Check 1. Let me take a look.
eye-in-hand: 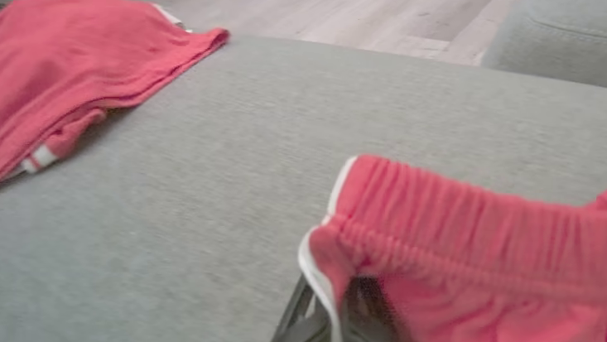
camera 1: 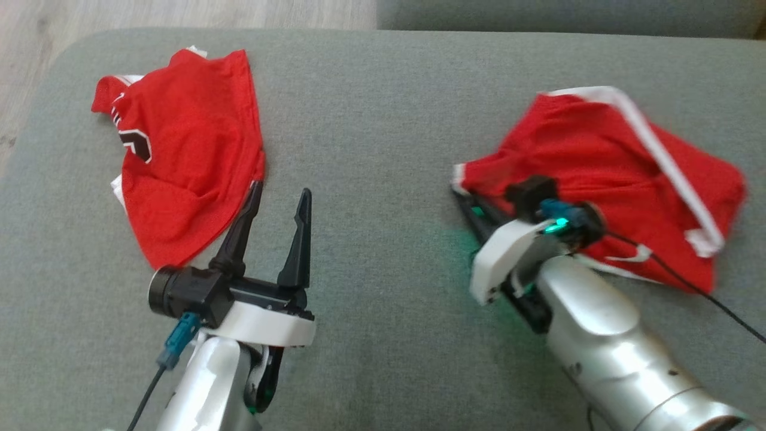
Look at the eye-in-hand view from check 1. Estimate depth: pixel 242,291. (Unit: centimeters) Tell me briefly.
15.7cm, roughly.
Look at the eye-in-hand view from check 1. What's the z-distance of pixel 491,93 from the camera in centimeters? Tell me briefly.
I'd estimate 24.8cm.
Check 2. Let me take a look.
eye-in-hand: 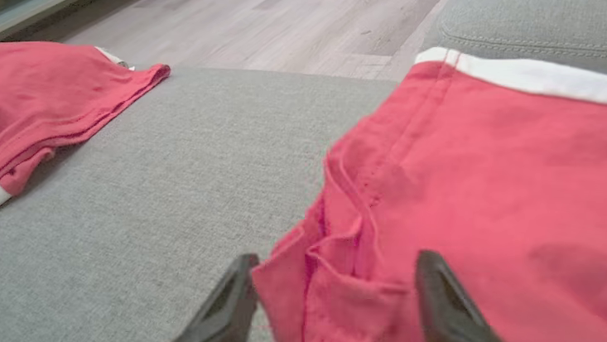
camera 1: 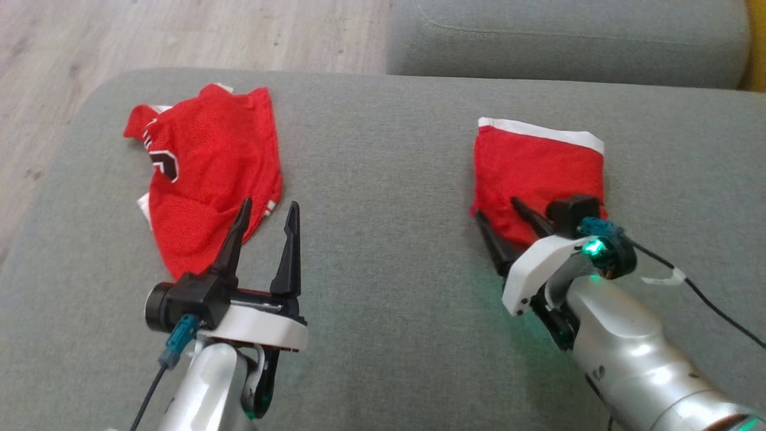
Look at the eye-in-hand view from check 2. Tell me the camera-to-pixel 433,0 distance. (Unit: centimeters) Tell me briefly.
It's about 143.4cm away.
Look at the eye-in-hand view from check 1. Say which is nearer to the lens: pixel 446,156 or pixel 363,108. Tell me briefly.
It's pixel 446,156.
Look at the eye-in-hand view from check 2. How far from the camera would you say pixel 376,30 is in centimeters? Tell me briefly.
134.1cm, roughly.
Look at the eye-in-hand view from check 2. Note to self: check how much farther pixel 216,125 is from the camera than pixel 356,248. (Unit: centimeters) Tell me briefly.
That's about 18.9cm.
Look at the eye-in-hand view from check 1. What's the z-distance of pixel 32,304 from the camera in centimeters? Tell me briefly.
That's 17.7cm.
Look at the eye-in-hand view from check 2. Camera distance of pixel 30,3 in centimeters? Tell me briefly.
Depth: 183.3cm.
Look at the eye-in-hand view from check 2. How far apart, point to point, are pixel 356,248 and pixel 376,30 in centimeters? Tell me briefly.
132.5cm or so.
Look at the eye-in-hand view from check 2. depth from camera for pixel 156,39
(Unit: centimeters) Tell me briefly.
It's about 170.0cm away.
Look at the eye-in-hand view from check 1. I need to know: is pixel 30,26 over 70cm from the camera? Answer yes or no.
No.
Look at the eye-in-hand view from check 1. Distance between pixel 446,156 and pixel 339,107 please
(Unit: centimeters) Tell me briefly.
Around 8.2cm.
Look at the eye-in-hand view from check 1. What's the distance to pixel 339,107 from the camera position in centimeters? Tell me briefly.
Pixel 339,107 sits about 25.6cm away.
